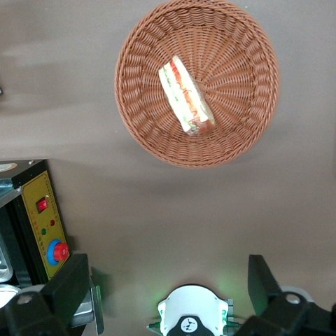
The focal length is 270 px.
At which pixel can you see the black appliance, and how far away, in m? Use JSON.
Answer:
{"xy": [31, 224], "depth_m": 0.564}

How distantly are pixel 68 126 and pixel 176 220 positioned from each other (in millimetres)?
318

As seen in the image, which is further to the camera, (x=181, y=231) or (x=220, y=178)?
(x=181, y=231)

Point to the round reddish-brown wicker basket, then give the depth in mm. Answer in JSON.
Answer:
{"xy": [141, 126], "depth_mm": 536}

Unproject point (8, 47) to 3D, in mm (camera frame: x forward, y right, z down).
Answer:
(558, -309, -235)

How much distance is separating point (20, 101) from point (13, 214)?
23.4 centimetres

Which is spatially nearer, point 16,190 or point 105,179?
point 16,190

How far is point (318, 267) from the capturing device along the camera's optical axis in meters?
0.634

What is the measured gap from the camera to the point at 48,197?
627 millimetres

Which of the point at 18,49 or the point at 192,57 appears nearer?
the point at 192,57

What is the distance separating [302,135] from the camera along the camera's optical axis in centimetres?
53.3

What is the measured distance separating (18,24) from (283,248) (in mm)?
733

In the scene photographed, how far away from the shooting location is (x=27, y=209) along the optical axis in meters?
0.555

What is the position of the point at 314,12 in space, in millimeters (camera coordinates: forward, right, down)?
(458, 258, -274)

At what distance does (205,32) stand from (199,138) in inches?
7.73

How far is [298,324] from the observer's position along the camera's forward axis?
87 mm

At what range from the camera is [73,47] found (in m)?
0.540

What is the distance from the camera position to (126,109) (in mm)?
517

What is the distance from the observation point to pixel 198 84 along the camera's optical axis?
51.1 cm
